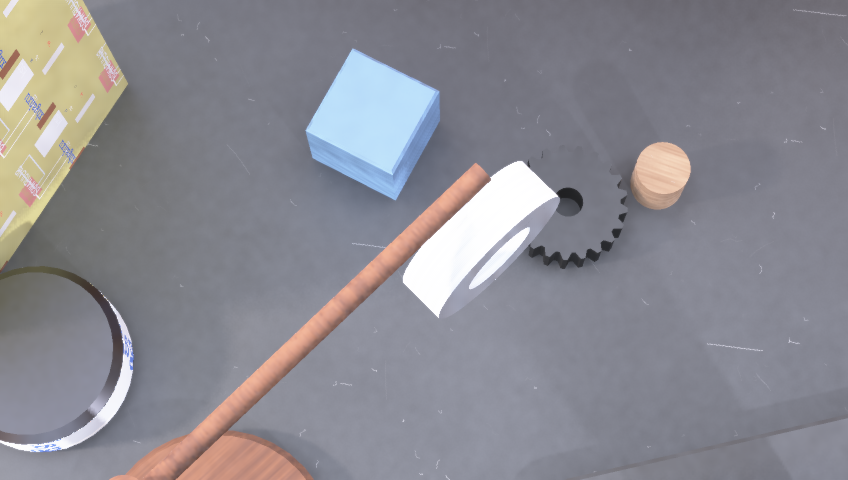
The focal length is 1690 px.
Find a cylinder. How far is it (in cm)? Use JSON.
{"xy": [660, 175], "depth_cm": 81.2}
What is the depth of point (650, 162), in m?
0.81
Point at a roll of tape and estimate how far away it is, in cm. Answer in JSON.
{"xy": [479, 238], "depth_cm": 59.7}
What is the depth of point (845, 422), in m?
0.80
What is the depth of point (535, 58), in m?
0.86
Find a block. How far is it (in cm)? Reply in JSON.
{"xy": [374, 123], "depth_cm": 80.1}
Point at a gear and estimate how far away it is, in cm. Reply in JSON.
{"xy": [591, 200], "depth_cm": 82.0}
